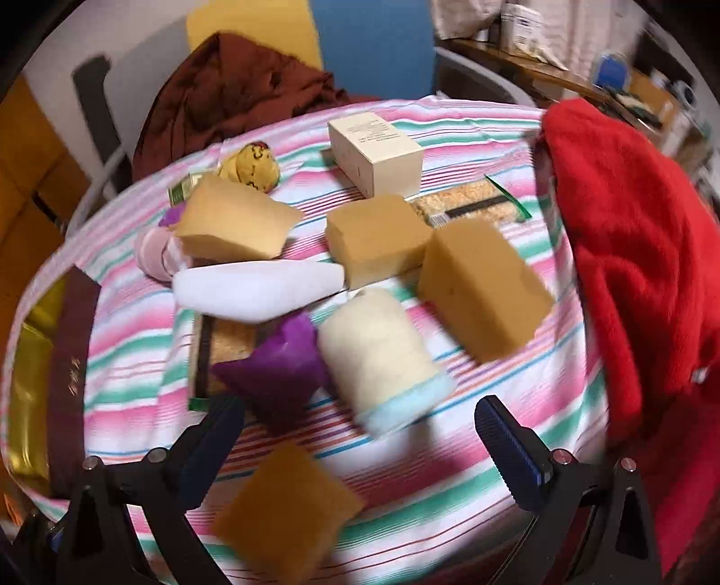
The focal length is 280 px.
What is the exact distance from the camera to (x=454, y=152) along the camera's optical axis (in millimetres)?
254

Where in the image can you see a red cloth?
(630, 270)

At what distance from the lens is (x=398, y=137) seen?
0.193m

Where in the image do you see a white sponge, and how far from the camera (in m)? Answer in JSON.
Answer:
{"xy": [257, 293], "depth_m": 0.112}

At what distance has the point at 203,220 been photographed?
12.6 centimetres

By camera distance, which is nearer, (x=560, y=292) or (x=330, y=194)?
(x=560, y=292)

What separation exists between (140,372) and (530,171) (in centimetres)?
43.0

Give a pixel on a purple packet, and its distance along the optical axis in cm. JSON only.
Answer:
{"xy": [279, 369], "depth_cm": 13.1}

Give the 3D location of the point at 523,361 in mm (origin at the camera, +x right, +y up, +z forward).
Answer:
(106, -30, 154)

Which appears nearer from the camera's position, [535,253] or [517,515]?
[517,515]

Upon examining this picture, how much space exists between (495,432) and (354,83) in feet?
3.056

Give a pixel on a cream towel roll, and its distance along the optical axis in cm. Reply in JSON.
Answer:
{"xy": [378, 356], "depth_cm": 12.0}

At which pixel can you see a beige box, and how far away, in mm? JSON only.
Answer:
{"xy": [374, 153], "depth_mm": 183}

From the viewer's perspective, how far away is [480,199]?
199 mm

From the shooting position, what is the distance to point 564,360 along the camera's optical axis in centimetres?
14.9

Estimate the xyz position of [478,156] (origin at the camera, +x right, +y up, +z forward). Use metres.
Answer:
(0.134, 0.176, 0.250)

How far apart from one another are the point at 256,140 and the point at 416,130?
0.212 metres

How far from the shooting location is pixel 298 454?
0.133 meters

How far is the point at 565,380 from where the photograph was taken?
0.464 ft

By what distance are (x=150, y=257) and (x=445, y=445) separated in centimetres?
25.1

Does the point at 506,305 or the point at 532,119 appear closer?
the point at 506,305

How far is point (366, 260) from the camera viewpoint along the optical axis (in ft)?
0.531
